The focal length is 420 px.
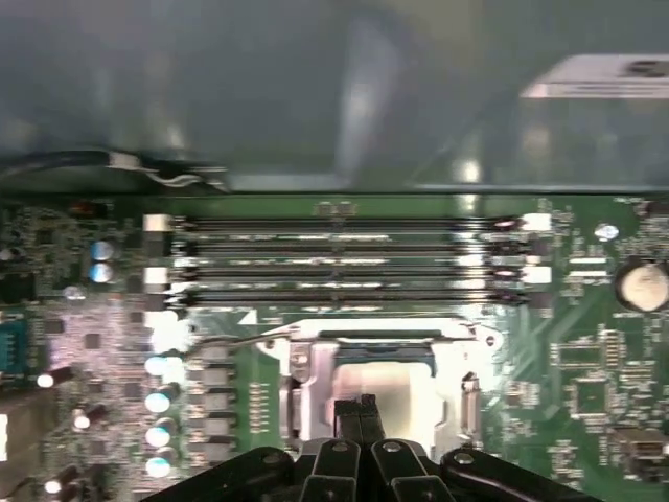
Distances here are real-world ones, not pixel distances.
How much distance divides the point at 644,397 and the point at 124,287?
0.755 ft

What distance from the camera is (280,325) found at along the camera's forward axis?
0.575 feet

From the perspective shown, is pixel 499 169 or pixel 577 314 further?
pixel 577 314

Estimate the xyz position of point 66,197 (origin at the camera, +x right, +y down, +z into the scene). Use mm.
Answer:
(-112, -25, 173)

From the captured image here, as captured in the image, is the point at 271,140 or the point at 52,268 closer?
the point at 271,140

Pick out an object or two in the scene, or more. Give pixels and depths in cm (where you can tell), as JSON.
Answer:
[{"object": "cpu cover", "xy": [304, 361], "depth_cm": 17.2}, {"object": "silvery wire locking lever", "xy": [236, 343]}]

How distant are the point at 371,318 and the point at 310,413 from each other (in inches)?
1.82

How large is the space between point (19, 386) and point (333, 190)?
154 millimetres

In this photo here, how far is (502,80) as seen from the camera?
2.84 inches

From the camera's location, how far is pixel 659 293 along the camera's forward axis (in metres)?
0.17

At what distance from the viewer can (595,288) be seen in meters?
0.18

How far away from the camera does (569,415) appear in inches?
7.05

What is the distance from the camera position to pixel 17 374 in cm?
17.0

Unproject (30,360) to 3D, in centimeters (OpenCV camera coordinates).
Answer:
(-12.7, 4.4, 17.2)

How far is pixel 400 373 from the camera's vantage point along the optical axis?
0.555ft

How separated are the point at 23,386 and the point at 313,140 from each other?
0.16m

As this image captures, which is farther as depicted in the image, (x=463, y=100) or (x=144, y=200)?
(x=144, y=200)

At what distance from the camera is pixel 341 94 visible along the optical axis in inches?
3.23
